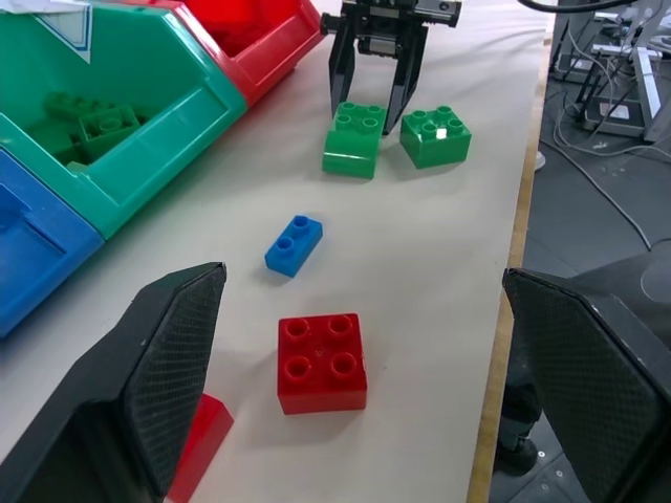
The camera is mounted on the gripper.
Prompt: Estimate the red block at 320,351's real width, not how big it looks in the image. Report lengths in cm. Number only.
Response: 3.0

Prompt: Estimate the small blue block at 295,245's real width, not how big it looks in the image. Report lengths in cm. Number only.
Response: 1.7

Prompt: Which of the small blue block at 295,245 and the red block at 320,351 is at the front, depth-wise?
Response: red block

